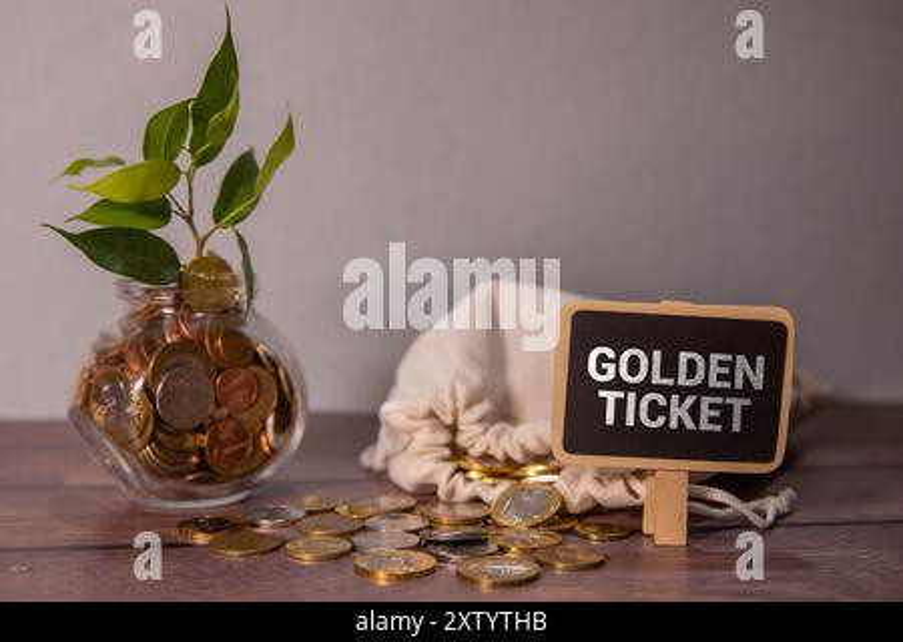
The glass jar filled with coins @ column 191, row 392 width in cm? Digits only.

7.6

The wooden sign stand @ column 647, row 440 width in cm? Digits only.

7.3

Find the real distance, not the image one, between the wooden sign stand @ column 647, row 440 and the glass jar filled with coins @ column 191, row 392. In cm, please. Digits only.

14.9

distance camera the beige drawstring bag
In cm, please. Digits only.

65.5

